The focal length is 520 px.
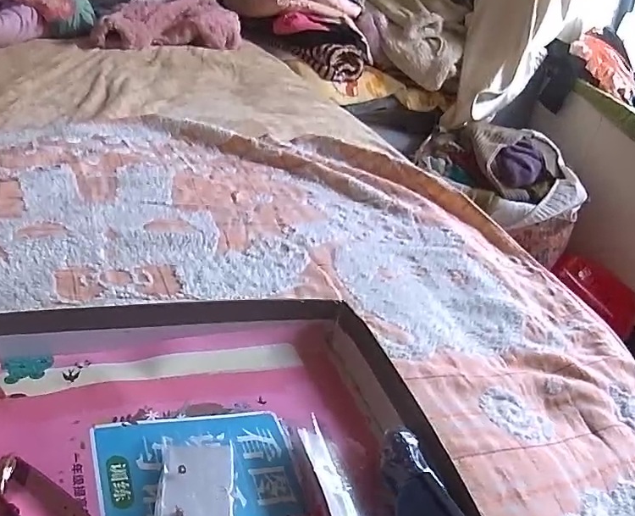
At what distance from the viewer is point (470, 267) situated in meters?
0.601

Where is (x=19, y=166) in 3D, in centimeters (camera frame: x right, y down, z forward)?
(-34.9, -12.2, 54.9)

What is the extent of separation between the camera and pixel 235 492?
0.274m

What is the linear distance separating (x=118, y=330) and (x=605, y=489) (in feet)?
1.376

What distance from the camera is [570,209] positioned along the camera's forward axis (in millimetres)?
1479

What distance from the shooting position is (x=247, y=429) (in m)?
0.317

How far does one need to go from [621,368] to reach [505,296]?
0.161 meters

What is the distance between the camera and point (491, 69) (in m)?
1.642

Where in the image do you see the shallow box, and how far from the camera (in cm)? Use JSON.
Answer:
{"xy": [362, 358], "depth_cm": 38.8}

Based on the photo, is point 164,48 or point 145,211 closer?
point 145,211

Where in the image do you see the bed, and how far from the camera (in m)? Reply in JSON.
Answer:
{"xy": [100, 223], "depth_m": 0.487}

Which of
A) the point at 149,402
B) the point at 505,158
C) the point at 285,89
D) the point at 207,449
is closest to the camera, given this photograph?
the point at 207,449

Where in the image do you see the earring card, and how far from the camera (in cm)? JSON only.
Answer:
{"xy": [197, 507], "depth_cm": 24.9}

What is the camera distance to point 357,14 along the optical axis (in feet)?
5.368

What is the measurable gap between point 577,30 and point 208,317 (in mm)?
2026

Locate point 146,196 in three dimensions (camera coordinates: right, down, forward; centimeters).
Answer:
(-18.6, -7.2, 55.6)

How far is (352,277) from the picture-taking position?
0.519 m

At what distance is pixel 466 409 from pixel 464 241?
0.302 m

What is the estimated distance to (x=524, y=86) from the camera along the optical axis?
5.758 ft

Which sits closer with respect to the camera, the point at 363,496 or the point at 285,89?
the point at 363,496
